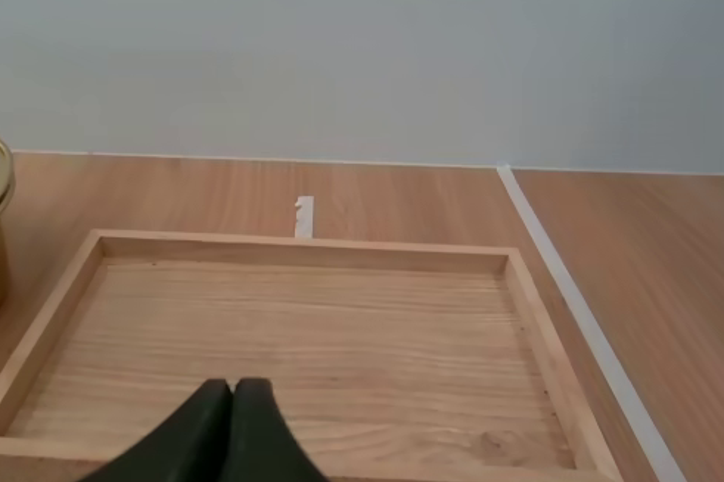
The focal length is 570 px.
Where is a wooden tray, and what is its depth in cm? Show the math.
Position in the image: (416, 361)
Endpoints: (9, 359), (580, 388)
Apparent span = √((580 - 9)² + (388 - 359)²) = 572 px
True span ≈ 26.0 cm
Distance from the camera = focal length · true span / apparent span = 570 · 26.0 / 572 = 25.9 cm
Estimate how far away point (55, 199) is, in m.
0.426
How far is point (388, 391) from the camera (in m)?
0.269
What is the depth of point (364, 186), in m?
0.449
